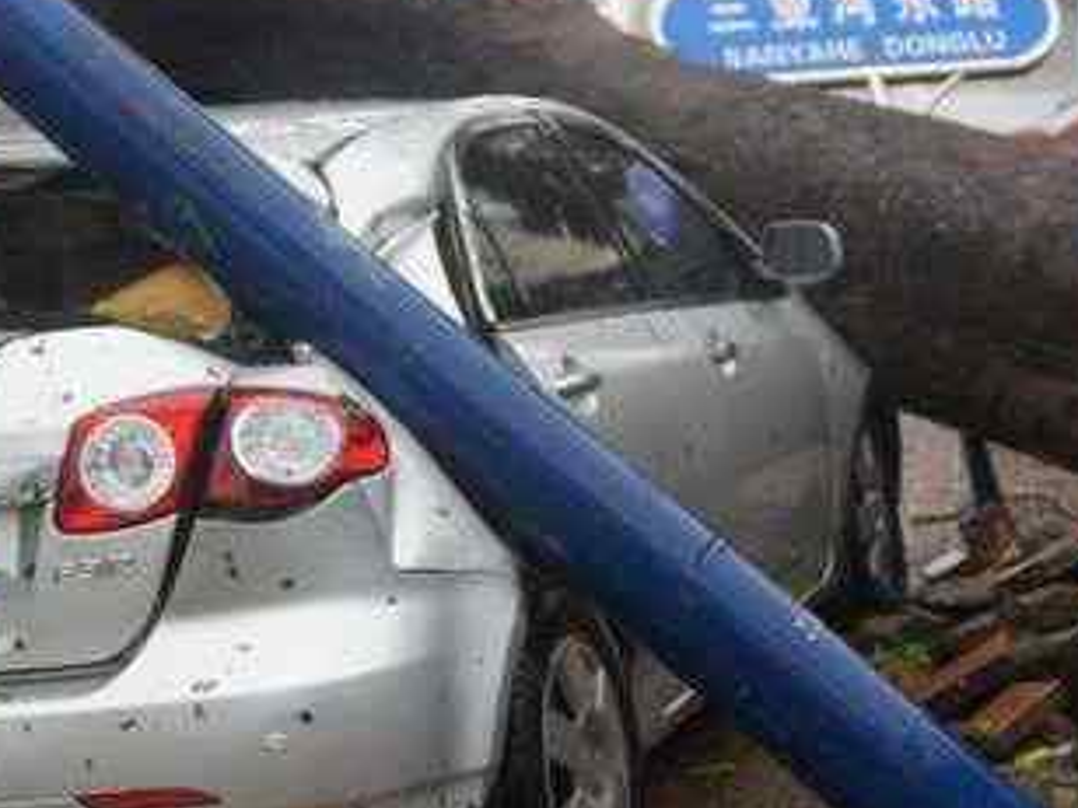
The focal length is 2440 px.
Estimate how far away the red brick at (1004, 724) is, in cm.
502.3
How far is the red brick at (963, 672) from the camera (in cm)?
523.8
